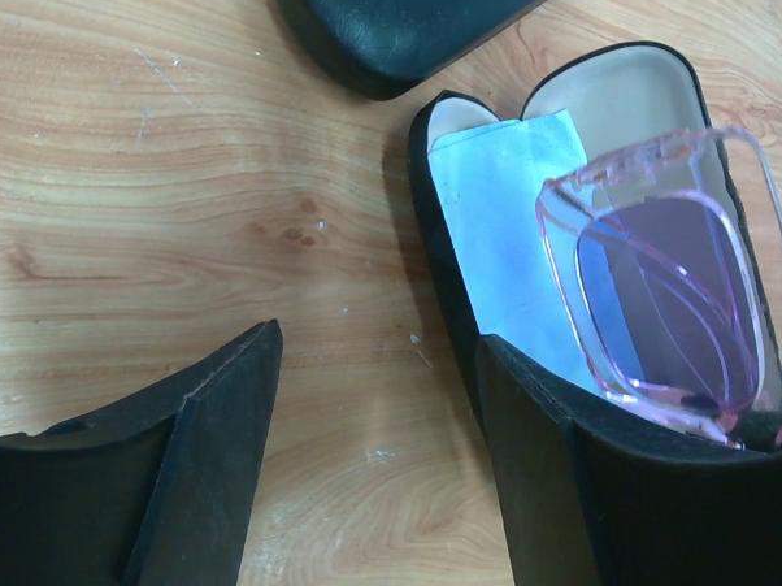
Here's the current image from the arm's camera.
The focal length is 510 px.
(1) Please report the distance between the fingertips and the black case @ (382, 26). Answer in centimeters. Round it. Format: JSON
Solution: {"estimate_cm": 9}
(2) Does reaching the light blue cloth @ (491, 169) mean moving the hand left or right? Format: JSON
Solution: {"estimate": "right"}
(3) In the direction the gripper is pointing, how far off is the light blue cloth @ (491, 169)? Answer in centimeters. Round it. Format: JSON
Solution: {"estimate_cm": 6}
